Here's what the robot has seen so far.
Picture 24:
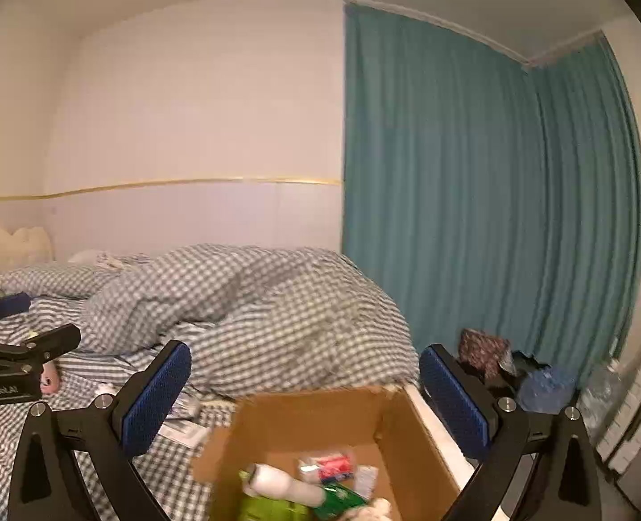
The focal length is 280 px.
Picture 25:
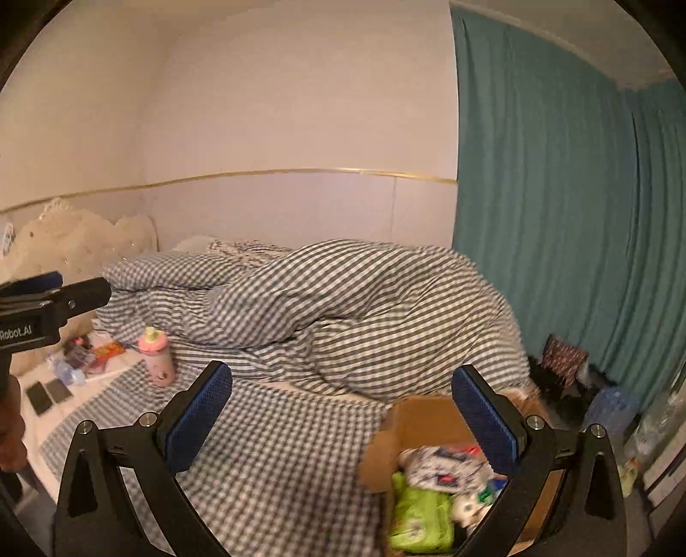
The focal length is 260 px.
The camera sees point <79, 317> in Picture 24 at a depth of 20.1 in.
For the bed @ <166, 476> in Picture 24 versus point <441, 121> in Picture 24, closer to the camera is the bed @ <166, 476> in Picture 24.
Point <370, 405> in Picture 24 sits 16.0 in from the camera.
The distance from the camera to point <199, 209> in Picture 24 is 52.7 in.
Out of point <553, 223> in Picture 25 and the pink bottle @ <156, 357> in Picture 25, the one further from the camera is point <553, 223> in Picture 25.
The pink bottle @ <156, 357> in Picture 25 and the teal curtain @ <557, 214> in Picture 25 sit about 79.8 in from each other.
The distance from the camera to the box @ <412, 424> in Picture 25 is 16.4 in.
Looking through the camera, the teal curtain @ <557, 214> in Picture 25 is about 47.1 in away.
